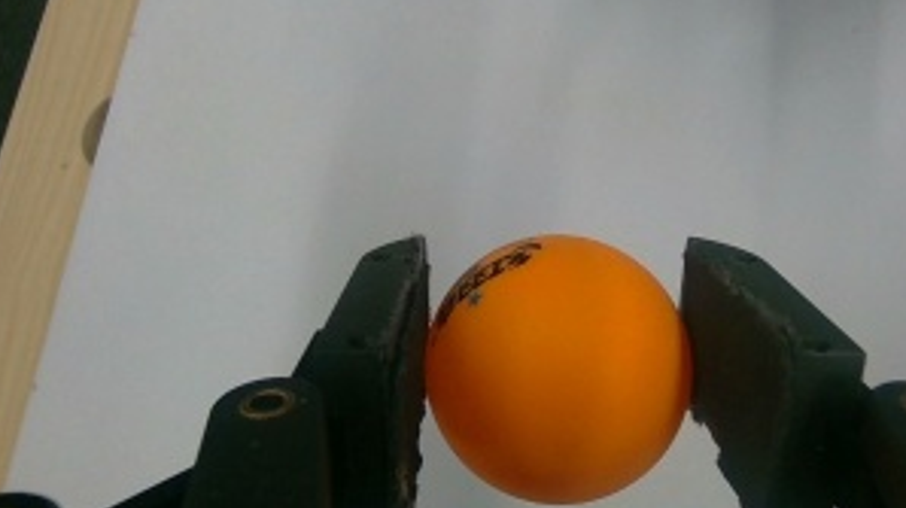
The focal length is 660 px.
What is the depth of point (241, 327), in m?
0.316
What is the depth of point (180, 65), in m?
0.364
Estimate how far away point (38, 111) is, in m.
0.408
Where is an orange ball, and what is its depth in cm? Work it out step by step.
Location: (557, 360)
Endpoints: (557, 235), (557, 503)
Apparent size = 503 - 235 = 268 px
Actual size ≈ 3.4 cm
Distance from the camera = focal length · actual size / apparent size = 660 · 3.4 / 268 = 8.4 cm
